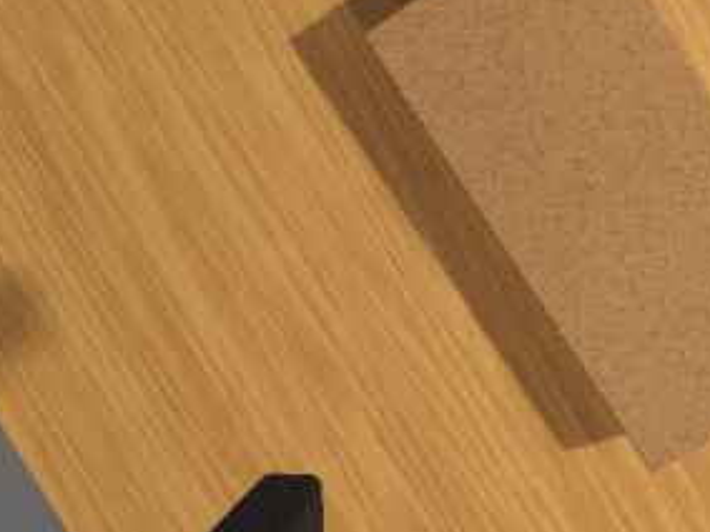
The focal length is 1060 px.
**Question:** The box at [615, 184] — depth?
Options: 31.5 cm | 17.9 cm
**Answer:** 31.5 cm

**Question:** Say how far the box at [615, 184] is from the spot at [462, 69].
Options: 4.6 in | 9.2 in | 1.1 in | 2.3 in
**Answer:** 2.3 in

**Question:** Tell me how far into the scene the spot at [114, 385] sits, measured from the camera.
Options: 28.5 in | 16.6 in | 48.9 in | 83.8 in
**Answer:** 16.6 in

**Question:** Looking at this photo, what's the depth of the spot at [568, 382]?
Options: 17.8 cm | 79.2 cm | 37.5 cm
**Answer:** 37.5 cm

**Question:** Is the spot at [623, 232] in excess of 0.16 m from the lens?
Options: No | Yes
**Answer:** Yes

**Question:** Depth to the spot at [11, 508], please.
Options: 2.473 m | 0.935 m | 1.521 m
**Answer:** 1.521 m

